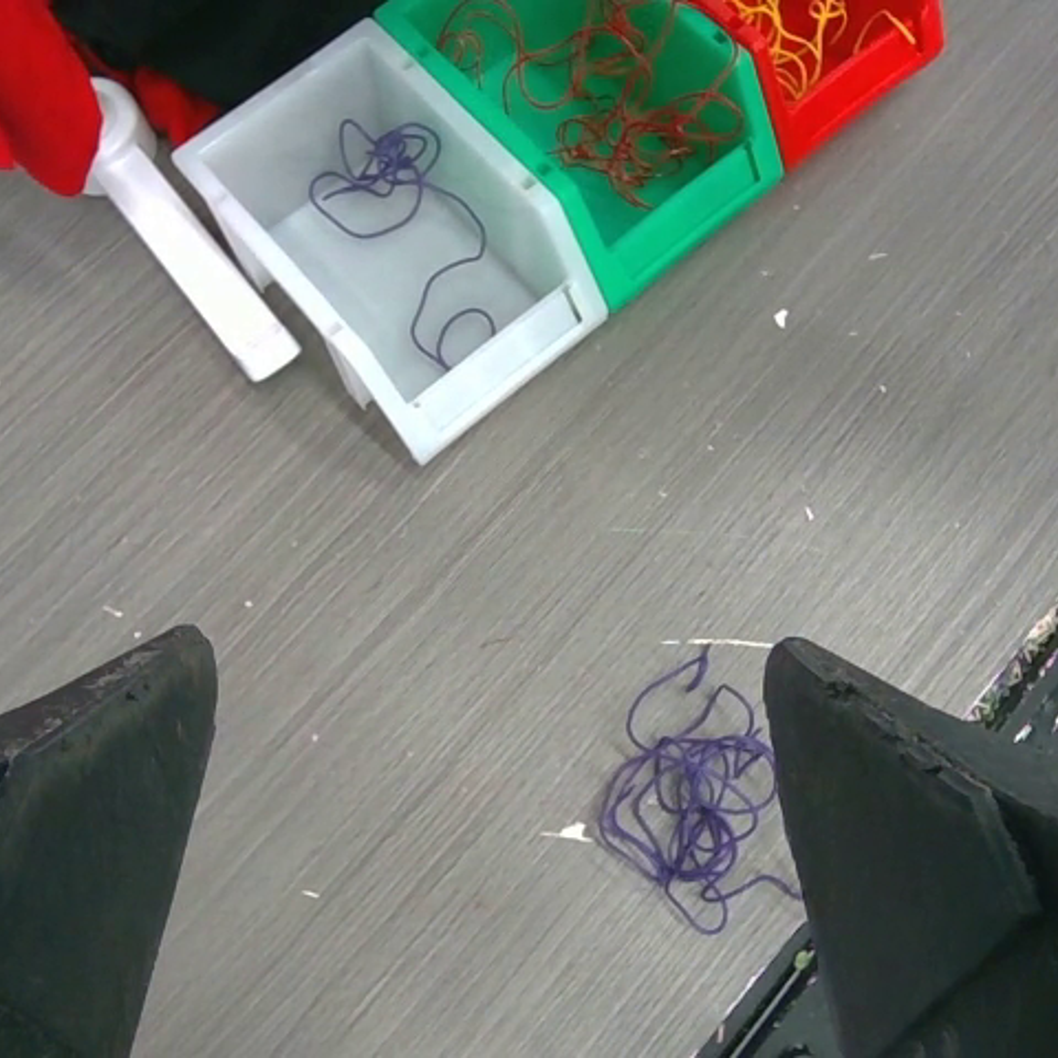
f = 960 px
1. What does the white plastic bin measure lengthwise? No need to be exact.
Estimated 184 mm.
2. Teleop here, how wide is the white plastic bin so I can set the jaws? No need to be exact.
I'd put it at 120 mm.
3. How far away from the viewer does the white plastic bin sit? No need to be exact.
Depth: 469 mm.
